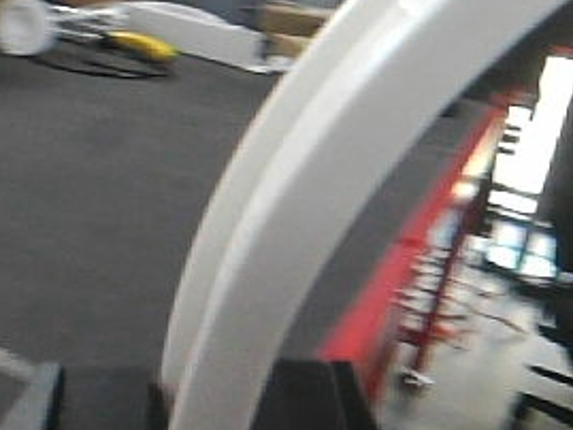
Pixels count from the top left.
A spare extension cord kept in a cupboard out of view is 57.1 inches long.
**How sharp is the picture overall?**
Rather blurry and low in detail.

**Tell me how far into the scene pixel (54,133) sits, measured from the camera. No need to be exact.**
roughly 1453 mm

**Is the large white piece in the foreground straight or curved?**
The large white piece is curved.

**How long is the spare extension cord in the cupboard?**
The spare extension cord is 57.1 inches long.

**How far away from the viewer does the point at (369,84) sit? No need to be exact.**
roughly 98 mm

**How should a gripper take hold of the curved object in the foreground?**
Grip it firmly across its narrow width.

